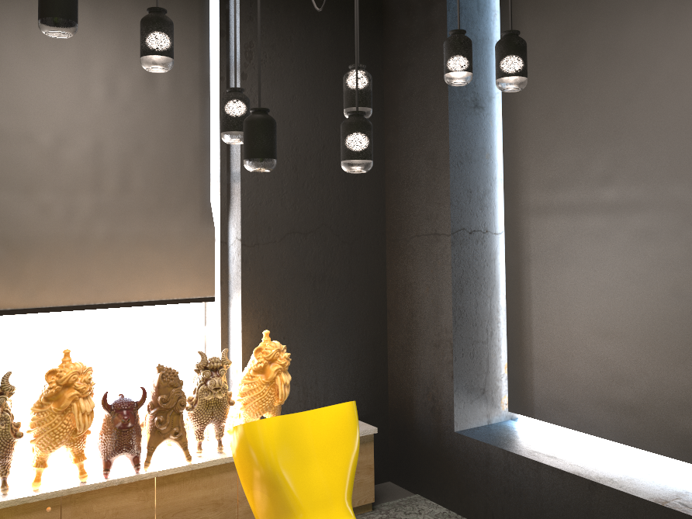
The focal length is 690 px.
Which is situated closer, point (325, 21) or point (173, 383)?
point (173, 383)

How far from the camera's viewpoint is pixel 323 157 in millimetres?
4544

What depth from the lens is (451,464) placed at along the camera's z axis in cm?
435

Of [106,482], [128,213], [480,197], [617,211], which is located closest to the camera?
[106,482]

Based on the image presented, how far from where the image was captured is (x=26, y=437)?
4.07m

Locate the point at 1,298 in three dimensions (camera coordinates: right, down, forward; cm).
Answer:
(-187, 21, 373)

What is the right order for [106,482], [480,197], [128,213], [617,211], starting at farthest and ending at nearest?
[480,197]
[128,213]
[617,211]
[106,482]

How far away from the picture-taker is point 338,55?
4591mm

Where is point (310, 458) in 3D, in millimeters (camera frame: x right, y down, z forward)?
(-167, 934, 3312)

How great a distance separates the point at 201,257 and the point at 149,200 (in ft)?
1.58

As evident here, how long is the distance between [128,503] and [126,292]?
1187 millimetres

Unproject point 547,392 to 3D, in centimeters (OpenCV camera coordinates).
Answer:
(122, 80, 423)

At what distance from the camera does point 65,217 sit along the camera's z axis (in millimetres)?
3885

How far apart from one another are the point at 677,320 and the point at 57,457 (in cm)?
330

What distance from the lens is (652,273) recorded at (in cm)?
360

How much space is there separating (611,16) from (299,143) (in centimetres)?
201

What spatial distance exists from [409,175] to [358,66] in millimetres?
1800

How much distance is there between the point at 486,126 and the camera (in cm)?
441

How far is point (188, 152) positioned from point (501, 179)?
2028 mm

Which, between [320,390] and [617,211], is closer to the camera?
[617,211]

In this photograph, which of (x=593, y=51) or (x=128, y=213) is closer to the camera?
(x=593, y=51)

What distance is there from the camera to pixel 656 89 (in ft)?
11.5

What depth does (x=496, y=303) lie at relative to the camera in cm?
449
